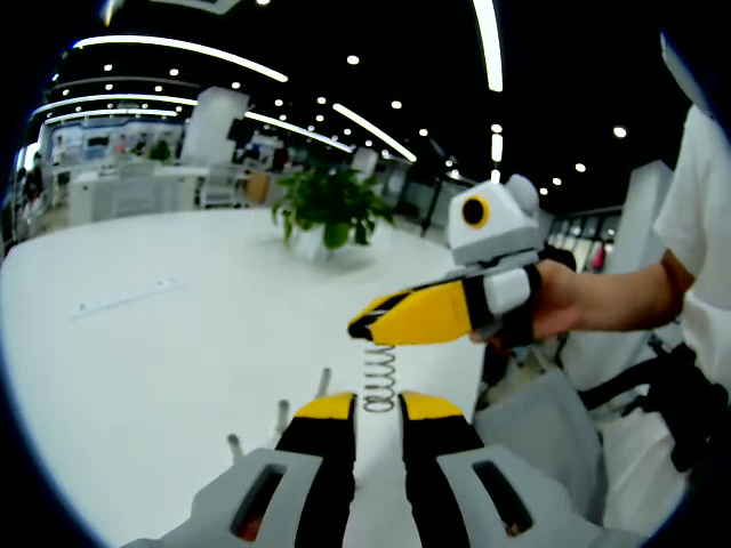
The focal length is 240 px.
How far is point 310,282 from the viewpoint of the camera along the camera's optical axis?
59.1 centimetres

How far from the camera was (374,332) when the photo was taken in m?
0.102

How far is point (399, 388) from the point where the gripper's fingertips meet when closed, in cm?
26.5

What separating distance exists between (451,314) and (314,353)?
312 millimetres

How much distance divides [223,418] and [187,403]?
0.165ft

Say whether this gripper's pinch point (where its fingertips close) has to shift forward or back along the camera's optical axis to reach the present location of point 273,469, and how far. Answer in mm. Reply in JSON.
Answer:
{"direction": "back", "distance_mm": 67}

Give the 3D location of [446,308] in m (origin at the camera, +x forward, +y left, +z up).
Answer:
(0.107, -0.033, -0.013)

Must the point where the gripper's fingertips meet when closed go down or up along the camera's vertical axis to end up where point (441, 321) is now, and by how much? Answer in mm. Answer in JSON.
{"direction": "up", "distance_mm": 40}

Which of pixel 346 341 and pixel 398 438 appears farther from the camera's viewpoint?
pixel 346 341

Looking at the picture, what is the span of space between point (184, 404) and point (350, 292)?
1.515 ft

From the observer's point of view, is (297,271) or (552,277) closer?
(552,277)

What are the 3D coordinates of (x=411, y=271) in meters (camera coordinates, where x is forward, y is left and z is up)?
(0.940, -0.152, 0.034)

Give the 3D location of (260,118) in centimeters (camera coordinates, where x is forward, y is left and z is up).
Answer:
(420.2, 255.2, 369.1)

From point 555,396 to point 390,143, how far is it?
600.8 cm

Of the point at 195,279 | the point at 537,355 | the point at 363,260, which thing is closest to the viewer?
the point at 195,279

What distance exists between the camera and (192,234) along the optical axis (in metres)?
0.614

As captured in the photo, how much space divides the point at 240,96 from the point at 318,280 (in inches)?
219.96

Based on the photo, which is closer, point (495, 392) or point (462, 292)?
point (462, 292)

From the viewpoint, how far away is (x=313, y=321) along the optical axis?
0.449m

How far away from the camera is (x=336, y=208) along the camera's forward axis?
64.3 cm

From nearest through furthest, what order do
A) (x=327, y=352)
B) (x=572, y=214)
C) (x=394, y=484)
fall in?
(x=394, y=484), (x=327, y=352), (x=572, y=214)

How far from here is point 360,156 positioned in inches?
203.34

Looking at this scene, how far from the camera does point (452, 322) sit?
10.7 cm

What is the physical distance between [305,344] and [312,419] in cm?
32.4

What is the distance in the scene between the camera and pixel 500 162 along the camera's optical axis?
173.85 inches

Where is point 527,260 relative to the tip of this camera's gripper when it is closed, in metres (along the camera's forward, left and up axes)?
(0.025, -0.101, 0.071)

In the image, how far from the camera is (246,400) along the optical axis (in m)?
0.244
